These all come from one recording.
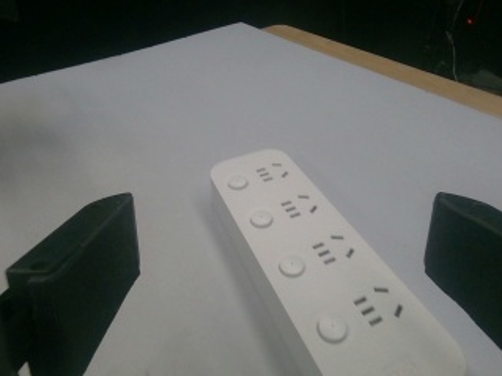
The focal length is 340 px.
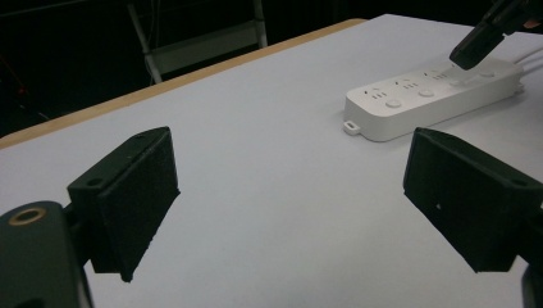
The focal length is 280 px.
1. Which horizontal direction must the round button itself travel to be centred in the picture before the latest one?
left
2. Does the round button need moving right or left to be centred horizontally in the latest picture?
left
